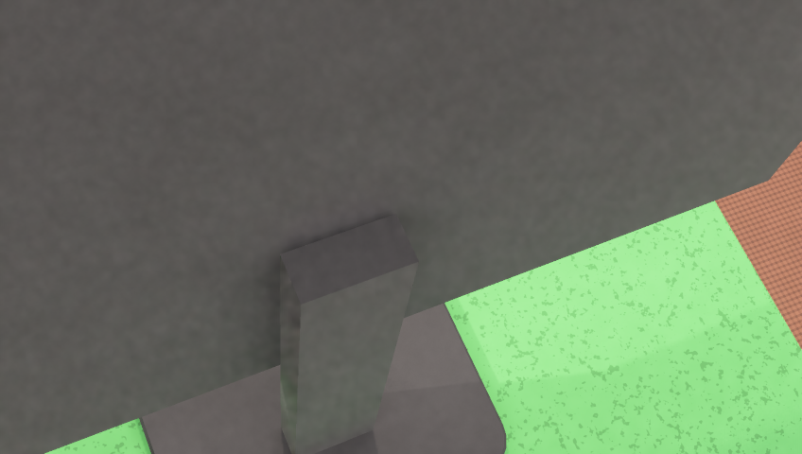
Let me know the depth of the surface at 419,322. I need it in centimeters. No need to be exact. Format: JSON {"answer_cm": 75}
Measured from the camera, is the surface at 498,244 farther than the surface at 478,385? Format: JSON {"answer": false}
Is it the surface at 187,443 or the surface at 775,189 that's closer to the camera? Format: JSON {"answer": "surface at 187,443"}
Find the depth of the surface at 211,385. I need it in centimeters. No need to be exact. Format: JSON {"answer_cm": 59}
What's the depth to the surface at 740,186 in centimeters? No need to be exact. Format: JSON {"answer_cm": 68}
